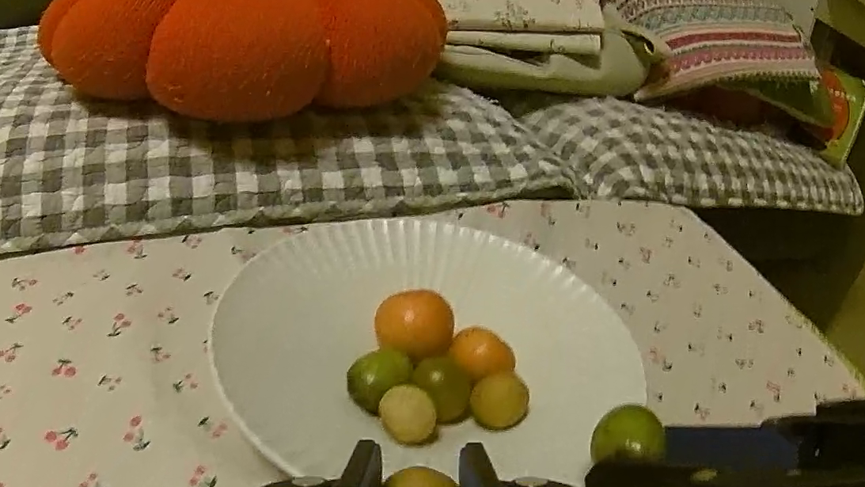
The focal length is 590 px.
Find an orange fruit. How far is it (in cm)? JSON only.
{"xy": [413, 322], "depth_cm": 29.2}
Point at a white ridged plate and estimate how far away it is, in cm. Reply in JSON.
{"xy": [294, 315], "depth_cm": 29.9}
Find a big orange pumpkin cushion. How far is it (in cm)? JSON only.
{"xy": [211, 43], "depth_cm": 34.0}
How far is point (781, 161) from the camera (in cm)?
64.4
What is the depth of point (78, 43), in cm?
33.6
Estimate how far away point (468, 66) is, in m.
0.597
